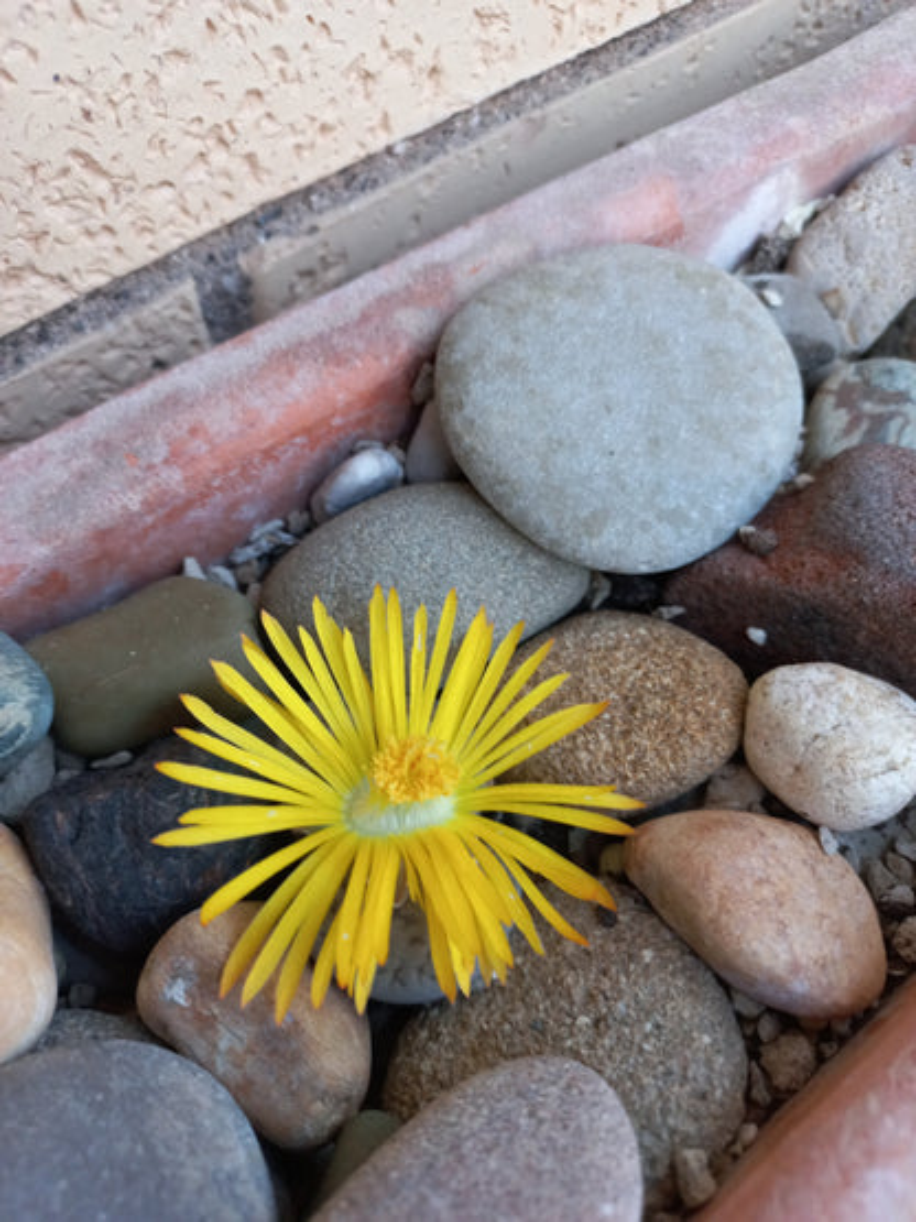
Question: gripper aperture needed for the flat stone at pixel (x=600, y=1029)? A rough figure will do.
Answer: 3 cm

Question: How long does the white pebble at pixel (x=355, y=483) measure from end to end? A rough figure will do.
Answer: 1 cm

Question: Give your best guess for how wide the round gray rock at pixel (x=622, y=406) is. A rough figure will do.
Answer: 4 cm

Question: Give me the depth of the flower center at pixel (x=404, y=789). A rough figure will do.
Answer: 16 cm

